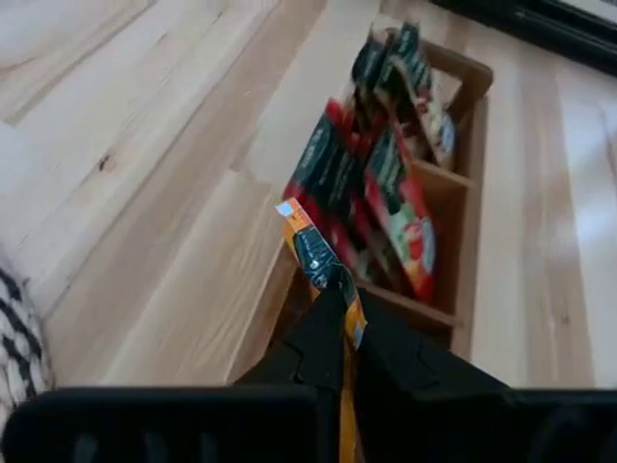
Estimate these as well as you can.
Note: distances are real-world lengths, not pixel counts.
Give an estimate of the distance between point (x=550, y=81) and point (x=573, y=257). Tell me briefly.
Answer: Straight-line distance, point (x=550, y=81) to point (x=573, y=257): 8.3 inches.
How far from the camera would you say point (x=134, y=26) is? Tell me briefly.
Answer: The range from the camera to point (x=134, y=26) is 11.4 inches.
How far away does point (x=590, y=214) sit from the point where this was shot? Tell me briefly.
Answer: In camera coordinates, point (x=590, y=214) has a depth of 11.5 inches.
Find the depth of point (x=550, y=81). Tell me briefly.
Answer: The camera is separated from point (x=550, y=81) by 15.3 inches.
